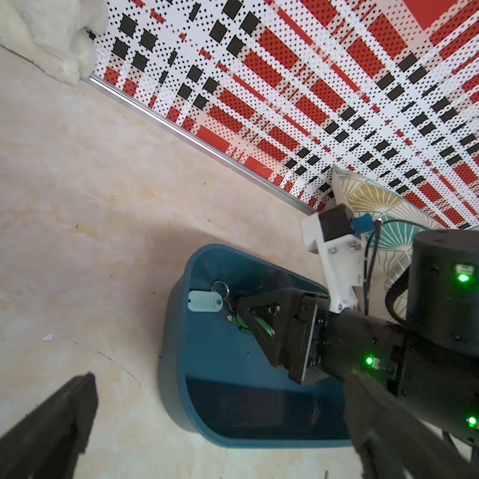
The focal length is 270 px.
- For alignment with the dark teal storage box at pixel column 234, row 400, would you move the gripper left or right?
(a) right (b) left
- a
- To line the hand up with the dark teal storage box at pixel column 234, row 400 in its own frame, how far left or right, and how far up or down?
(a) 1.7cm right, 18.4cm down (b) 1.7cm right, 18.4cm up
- a
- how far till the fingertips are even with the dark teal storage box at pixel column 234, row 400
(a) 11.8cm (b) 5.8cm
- a
